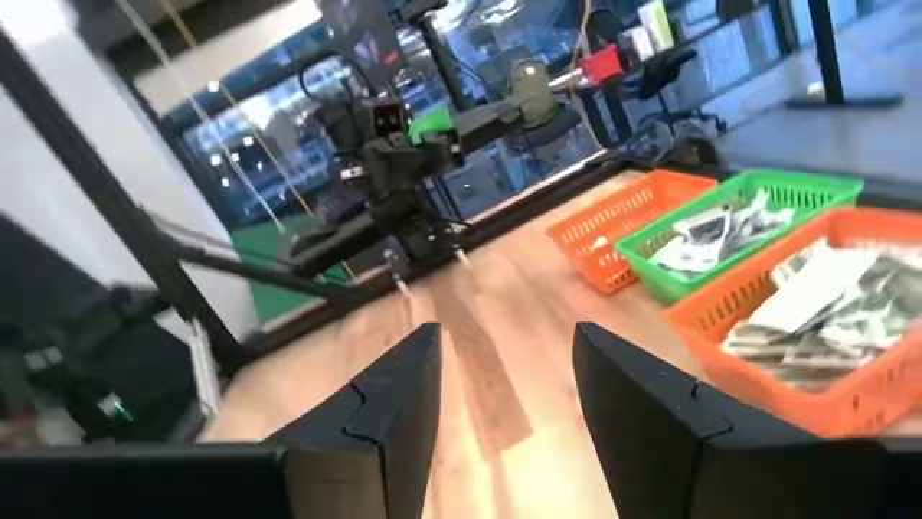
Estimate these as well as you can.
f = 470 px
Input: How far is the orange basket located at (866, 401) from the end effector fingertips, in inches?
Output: Looks like 8.1 in.
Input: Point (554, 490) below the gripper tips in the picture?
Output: Yes.
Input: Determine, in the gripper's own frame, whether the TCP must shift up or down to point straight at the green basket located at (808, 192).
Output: Shift down.
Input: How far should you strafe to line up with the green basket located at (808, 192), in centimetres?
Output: Close to 25.9 cm right.
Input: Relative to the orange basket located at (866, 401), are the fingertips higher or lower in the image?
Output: The fingertips are higher in the image.
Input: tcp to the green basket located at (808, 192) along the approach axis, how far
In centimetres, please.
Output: Still 26.8 cm.
